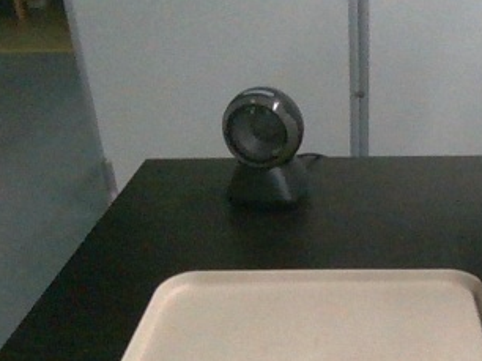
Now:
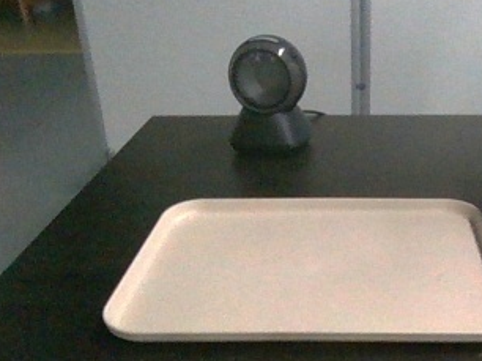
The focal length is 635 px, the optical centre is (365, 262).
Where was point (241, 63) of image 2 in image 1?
[236, 117]
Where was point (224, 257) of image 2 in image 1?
[219, 343]
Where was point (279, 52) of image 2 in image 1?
[274, 107]
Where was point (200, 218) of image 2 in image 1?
[194, 295]
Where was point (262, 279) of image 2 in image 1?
out of view
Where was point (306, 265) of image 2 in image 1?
[304, 352]
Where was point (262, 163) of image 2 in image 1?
[258, 219]
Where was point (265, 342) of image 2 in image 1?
out of view
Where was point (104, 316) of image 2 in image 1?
out of view
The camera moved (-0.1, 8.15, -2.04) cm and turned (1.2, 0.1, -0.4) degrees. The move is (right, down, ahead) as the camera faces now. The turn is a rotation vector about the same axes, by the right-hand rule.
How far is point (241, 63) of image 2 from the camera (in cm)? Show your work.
Same point in image 1: (236, 117)
Lens distortion: small
Corrected for the turn = (236, 117) rotated by (-1.2, -0.1, 0.4) degrees = (236, 130)
Parallax in y = 130 - 63 = 67 px
Pixels from centre = 130 - 262 = -132 px
Depth = (focal length * move down - pixels from centre * move ahead) / parallax = (635 * 8.15 - (-132) * (-2.04)) / 67 = (5175.25 - 269.28) / 67 = 4905.97 / 67 = 73.2 cm
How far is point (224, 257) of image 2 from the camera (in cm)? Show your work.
Same point in image 1: (219, 343)
Lens distortion: small
Corrected for the turn = (219, 343) rotated by (-1.2, -0.1, 0.4) degrees = (217, 356)
Parallax in y = 356 - 257 = 99 px
Pixels from centre = 356 - 262 = 94 px
Depth = (focal length * move down - pixels from centre * move ahead) / parallax = (635 * 8.15 - 94 * (-2.04)) / 99 = (5175.25 - (-191.76)) / 99 = 5367.01 / 99 = 54.2 cm
